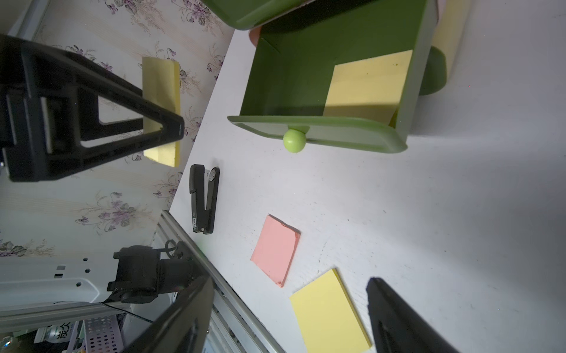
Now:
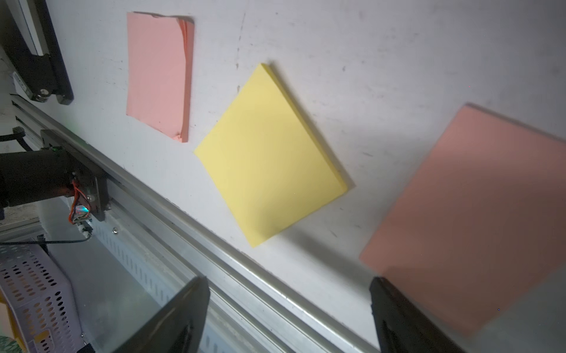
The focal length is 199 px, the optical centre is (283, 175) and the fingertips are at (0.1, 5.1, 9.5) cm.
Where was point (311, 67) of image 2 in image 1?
[354, 277]
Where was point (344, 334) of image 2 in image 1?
out of view
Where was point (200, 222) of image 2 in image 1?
[277, 342]
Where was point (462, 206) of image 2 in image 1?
out of view
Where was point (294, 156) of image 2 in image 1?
[344, 320]
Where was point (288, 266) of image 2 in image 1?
out of view
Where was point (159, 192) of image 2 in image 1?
[253, 311]
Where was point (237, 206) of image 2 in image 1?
[309, 340]
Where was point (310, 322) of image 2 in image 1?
out of view
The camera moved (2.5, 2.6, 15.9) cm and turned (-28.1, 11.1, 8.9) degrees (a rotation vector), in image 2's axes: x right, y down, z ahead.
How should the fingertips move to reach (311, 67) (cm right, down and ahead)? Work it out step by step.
Match in image 1: (354, 277)
Lens distortion: small, but non-square pixels can throw off triangulation
Depth by eye ≈ 9.6 cm
Right of the camera ≈ 1.3 cm
Down from the camera ≈ -4.9 cm
Offset = (right, down, depth) - fingertips = (1.3, -4.9, 9.6) - (0.1, 5.1, 9.5) = (1.2, -10.0, 0.1) cm
Would closing now pinch that exact spot? no
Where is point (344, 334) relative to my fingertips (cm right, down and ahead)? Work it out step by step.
Match in image 1: out of view, so can't triangulate
Depth by eye ≈ 12.0 cm
Right of the camera ≈ 3.7 cm
Down from the camera ≈ 9.0 cm
Offset = (right, down, depth) - fingertips = (3.7, 9.0, 12.0) - (0.1, 5.1, 9.5) = (3.6, 3.9, 2.5) cm
Would closing now pinch that exact spot? no
